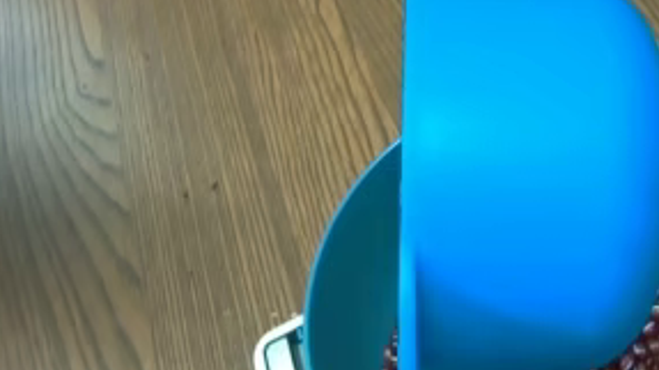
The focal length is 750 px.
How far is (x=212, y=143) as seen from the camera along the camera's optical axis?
46.7 cm

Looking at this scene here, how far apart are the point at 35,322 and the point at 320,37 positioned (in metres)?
0.237

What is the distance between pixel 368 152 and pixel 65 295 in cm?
19.4

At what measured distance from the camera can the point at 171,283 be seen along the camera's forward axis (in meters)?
0.424

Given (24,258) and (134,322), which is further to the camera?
(24,258)

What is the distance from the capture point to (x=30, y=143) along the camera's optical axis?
530 mm

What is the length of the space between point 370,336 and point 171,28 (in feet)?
1.061

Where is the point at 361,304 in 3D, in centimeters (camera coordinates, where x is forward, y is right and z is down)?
(28.5, 1.3, 4.6)

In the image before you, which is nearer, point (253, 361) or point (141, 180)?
point (253, 361)

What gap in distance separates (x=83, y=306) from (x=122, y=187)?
7.7cm

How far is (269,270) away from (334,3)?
18.5cm

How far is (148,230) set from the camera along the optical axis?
0.451 metres

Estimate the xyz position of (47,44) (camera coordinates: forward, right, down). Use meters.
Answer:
(0.580, -0.200, -0.100)

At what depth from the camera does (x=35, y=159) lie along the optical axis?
520 mm

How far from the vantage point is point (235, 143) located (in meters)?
0.460

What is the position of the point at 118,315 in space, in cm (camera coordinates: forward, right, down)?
(42.7, -11.4, 7.3)

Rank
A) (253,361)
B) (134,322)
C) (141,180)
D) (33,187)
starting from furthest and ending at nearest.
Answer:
(33,187) → (141,180) → (134,322) → (253,361)

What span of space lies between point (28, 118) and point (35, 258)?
0.385 ft

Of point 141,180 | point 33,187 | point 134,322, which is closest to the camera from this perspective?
point 134,322

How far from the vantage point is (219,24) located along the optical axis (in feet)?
1.709

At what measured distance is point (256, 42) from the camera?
498mm

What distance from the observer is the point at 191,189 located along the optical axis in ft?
1.491

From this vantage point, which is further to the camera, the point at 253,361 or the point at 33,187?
the point at 33,187
